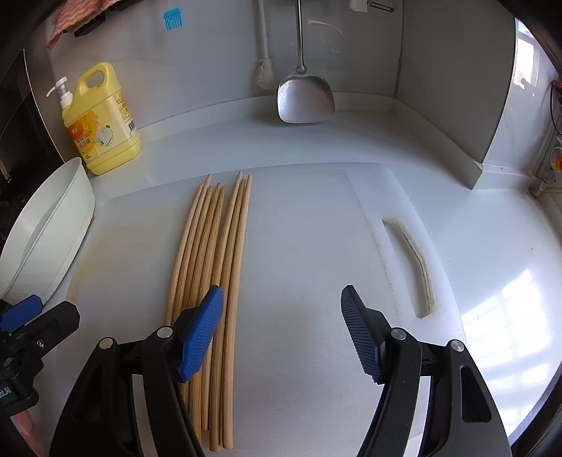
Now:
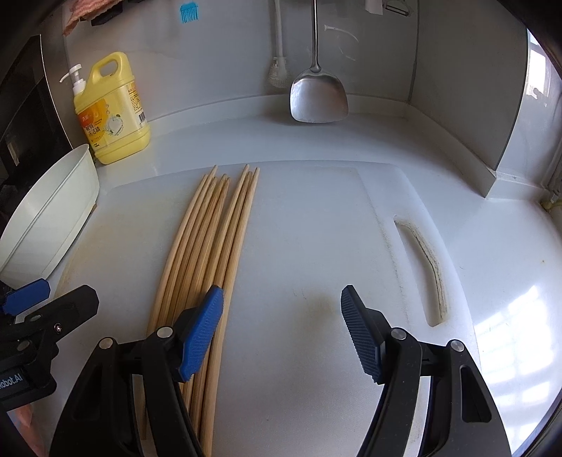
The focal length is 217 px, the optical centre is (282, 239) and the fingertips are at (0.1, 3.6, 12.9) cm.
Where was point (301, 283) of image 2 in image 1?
[299, 286]
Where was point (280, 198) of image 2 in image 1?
[274, 204]
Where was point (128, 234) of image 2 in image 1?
[131, 246]
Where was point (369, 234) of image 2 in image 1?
[359, 235]
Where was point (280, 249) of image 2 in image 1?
[278, 253]
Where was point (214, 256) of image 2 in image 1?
[218, 264]
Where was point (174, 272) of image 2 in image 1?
[181, 281]
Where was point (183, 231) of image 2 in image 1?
[185, 242]
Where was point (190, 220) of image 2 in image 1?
[191, 231]
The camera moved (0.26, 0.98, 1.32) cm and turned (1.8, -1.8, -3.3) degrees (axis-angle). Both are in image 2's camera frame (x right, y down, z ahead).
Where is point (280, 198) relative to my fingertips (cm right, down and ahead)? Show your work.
Match in image 1: (274, 204)
Lens distortion: small
Without the rotation = (274, 204) rotated by (-1.8, 1.8, 3.3) degrees = (283, 211)
Disparity in y = 211 - 198 = 13 px
Pixels from centre = 211 - 239 = -28 px
Depth = (focal length * move down - pixels from centre * move ahead) / disparity = (217 * 0.98 - (-28) * 1.32) / 13 = (212.66 - (-36.96)) / 13 = 249.62 / 13 = 19.2 cm
Right of the camera = (x - centre x) * depth / focal length = (280 - 282) * 19.2 / 217 = -0.2 cm
Down from the camera = (y - centre y) * depth / focal length = (198 - 239) * 19.2 / 217 = -3.6 cm
From the fingertips = (right, down, depth) - fingertips = (-0.2, -3.6, 19.2) - (0.1, 3.6, 12.9) = (-0.3, -7.2, 6.3) cm
Between the fingers? no
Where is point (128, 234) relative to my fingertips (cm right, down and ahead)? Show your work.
Match in image 1: (131, 246)
Lens distortion: too large to triangulate
Depth by eye ~ 17.6 cm
Right of the camera ~ -15.3 cm
Down from the camera ~ -0.5 cm
From the fingertips = (right, down, depth) - fingertips = (-15.3, -0.5, 17.6) - (0.1, 3.6, 12.9) = (-15.4, -4.1, 4.7) cm
Between the fingers? no
